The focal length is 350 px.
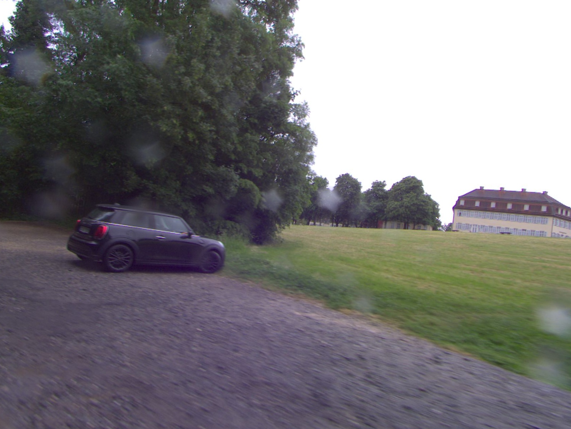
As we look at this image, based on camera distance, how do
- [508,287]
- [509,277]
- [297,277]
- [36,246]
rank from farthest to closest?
1. [509,277]
2. [508,287]
3. [36,246]
4. [297,277]

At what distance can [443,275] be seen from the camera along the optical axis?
1274 centimetres

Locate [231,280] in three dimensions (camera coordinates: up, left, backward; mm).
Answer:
(-1629, 1400, -9107)

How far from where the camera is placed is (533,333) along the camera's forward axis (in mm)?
6555

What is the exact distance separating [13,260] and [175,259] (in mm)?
3379

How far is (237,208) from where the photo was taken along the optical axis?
20.8m

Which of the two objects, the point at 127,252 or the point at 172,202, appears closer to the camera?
the point at 127,252

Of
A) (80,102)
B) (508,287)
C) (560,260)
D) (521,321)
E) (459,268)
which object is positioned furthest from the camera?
(560,260)

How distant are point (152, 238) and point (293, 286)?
3484mm

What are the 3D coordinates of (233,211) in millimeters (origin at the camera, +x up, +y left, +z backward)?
(185, 2984, -20313)

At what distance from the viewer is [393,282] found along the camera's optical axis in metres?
10.5

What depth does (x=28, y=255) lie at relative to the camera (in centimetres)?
860

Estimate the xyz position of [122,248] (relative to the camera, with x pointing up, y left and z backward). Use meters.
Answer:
(-0.70, 3.53, -7.73)

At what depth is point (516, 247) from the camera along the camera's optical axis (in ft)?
97.5

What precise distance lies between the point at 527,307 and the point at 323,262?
6.58 meters

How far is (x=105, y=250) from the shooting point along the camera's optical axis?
747 centimetres

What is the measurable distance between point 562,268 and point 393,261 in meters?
9.45

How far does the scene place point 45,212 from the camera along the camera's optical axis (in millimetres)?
19043

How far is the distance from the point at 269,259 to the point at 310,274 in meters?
2.84

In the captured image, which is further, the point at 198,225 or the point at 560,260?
the point at 560,260

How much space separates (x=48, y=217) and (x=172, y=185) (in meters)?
7.31

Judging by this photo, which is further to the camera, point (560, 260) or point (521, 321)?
point (560, 260)

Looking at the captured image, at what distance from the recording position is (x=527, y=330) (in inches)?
262
